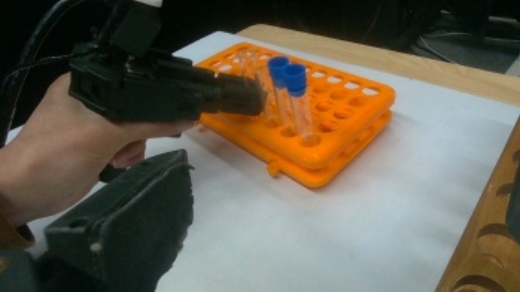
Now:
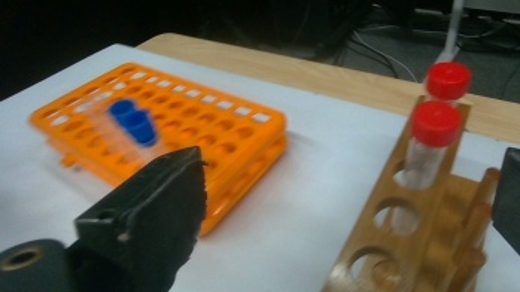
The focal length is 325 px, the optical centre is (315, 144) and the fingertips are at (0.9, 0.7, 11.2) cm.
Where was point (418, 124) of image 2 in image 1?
out of view
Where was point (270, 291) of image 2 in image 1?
[383, 239]
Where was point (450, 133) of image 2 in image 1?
out of view
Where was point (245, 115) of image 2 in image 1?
[354, 89]
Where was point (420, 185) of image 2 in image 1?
out of view
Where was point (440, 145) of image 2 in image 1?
out of view
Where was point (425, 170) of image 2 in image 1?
out of view
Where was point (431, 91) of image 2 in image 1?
out of view
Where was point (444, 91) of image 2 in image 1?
out of view
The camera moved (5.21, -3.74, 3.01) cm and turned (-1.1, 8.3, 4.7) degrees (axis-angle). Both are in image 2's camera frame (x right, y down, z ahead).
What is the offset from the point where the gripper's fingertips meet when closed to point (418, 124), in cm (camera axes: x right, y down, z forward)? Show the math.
Match in image 1: out of view, so can't triangulate
Estimated depth ~ 14.0 cm
Right of the camera = (x - centre x) * depth / focal length = (418 - 315) * 14.0 / 325 = 4.4 cm
Down from the camera = (y - centre y) * depth / focal length = (124 - 144) * 14.0 / 325 = -0.9 cm
Offset = (right, down, depth) - fingertips = (4.4, -0.9, 14.0) - (0.9, 0.7, 11.2) = (3.5, -1.6, 2.8) cm
Would closing now pinch that exact spot? no
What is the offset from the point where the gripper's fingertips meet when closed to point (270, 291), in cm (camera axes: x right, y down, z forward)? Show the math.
Match in image 1: (383, 239)
Lens distortion: small
Corrected for the turn = (383, 239) rotated by (1.1, -8.3, -4.7) degrees = (342, 227)
Shift in x = 342 - 270 = 72 px
Pixels from centre = 342 - 315 = 27 px
Depth = (focal length * move right - pixels from centre * move ahead) / shift = (325 * 5.21 - 27 * 3.01) / 72 = (1693.25 - 81.27) / 72 = 1611.98 / 72 = 22.4 cm
Right of the camera = (x - centre x) * depth / focal length = (270 - 315) * 22.4 / 325 = -3.1 cm
Down from the camera = (y - centre y) * depth / focal length = (291 - 144) * 22.4 / 325 = 10.1 cm
Offset = (right, down, depth) - fingertips = (-3.1, 10.1, 22.4) - (0.9, 0.7, 11.2) = (-4.0, 9.4, 11.2) cm
Would closing now pinch that exact spot? no
